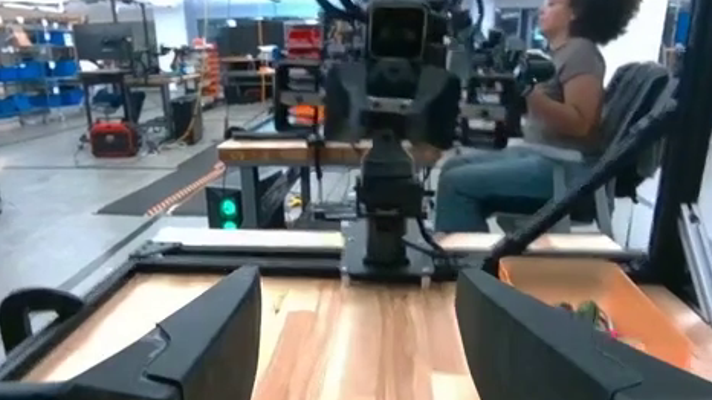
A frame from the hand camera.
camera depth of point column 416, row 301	629 millimeters.
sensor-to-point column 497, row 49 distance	413 millimeters.
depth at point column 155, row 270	711 millimeters.
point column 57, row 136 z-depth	5765 millimeters.
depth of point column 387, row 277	665 millimeters.
